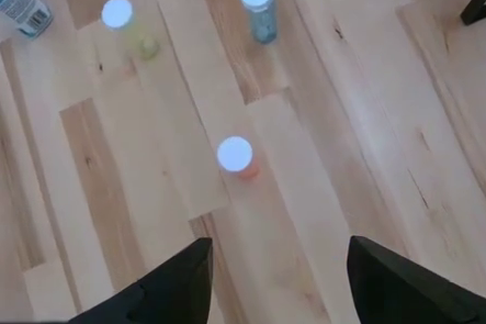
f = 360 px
Q1. With the photo rotated by two full turns, is the blue bottle at (263, 24) to the right or left of the small white-capped bottle at (32, 23)?
A1. right

Q2. If this photo were flipped vertically, which side of the blue bottle at (263, 24) would the small white-capped bottle at (32, 23) appear on, left or right?
A2. left

